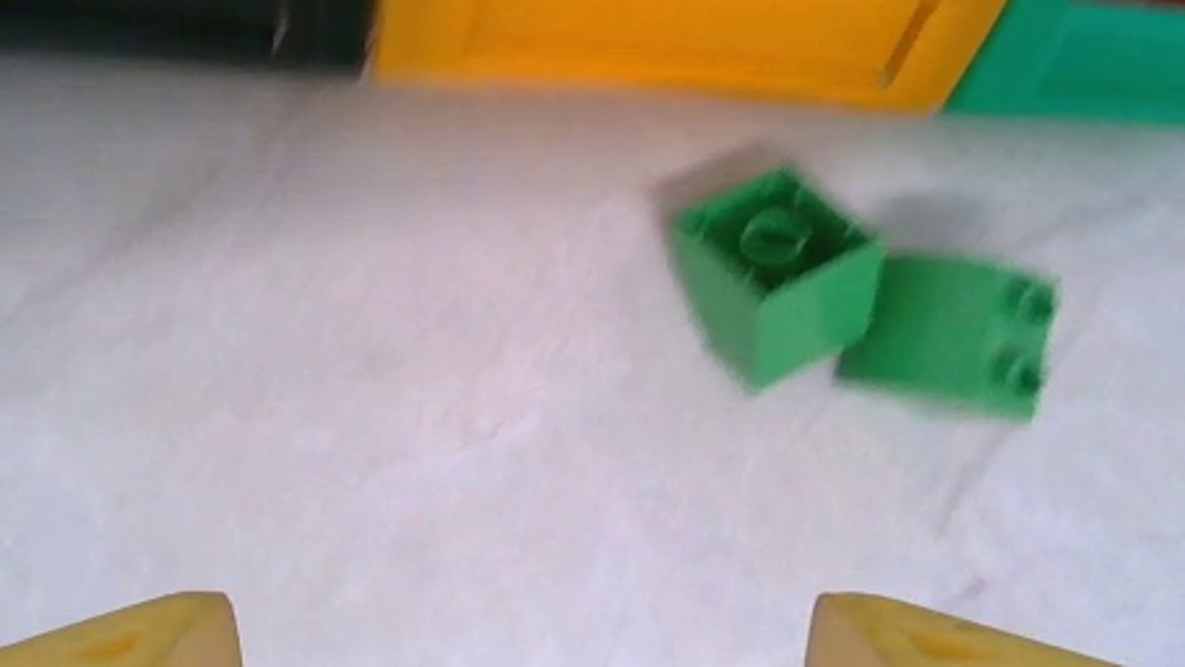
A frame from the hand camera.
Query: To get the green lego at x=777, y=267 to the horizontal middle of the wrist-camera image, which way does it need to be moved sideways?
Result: left
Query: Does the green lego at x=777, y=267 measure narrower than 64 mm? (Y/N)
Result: Y
